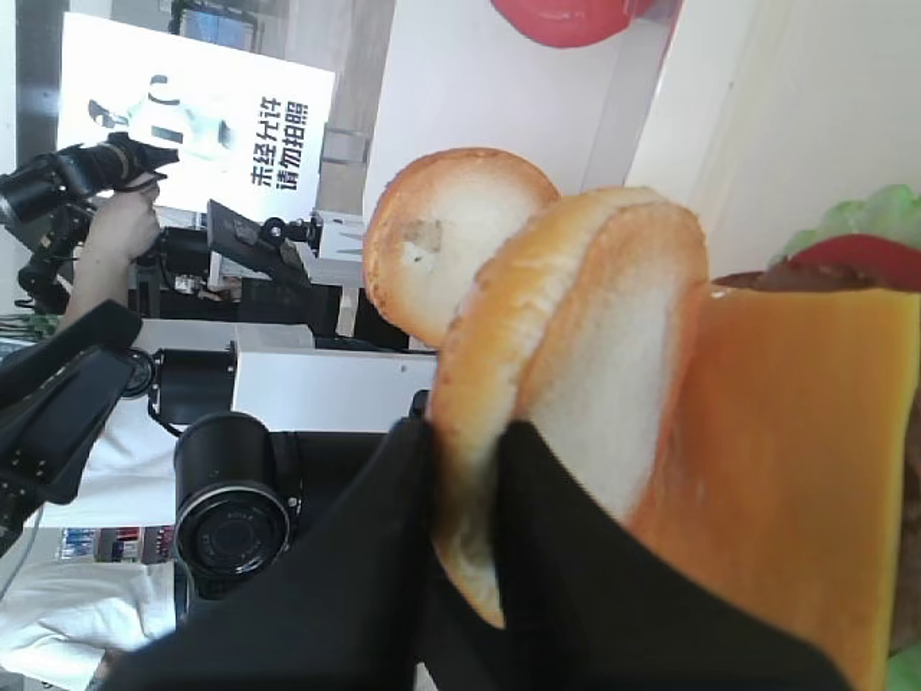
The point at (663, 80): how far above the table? 2.4 cm
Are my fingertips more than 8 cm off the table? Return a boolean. true
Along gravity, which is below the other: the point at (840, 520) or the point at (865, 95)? the point at (865, 95)
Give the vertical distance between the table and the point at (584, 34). 3.5 cm
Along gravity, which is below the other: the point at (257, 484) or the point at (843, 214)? the point at (843, 214)
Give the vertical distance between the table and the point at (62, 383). 21.8 cm
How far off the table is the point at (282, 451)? 10.6 cm
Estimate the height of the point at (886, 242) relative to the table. 2.7 cm
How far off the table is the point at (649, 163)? 2.0 cm
